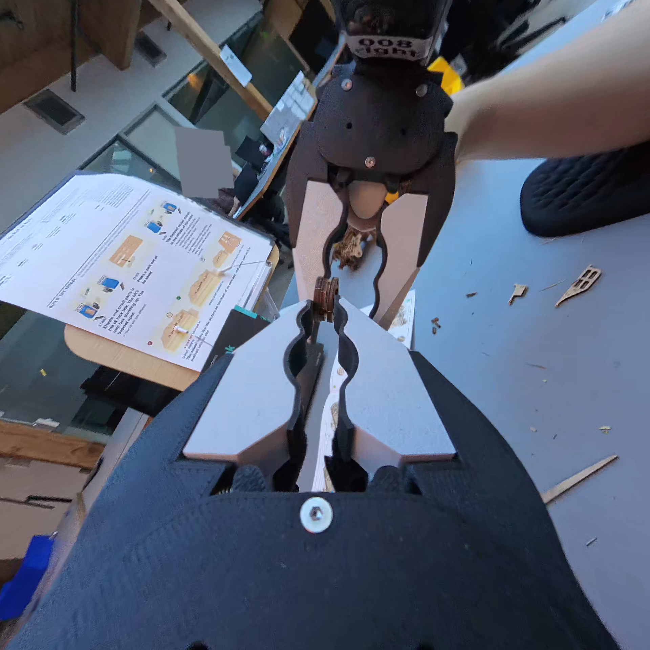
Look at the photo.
I want to know how far the surface at (143, 452) is from the camera.
[1] 0.065 metres
[2] 0.133 metres
=> 1
Which object, the surface at (16, 43) or the surface at (450, 643), has more distance to the camera?
[1] the surface at (16, 43)
[2] the surface at (450, 643)
=> 1
Between the surface at (148, 443) and the surface at (56, 41), how much farther out is the latter?
[1] 12.250 metres
[2] 6.451 metres
[3] 3.397 metres
[4] 1.789 metres
=> 3
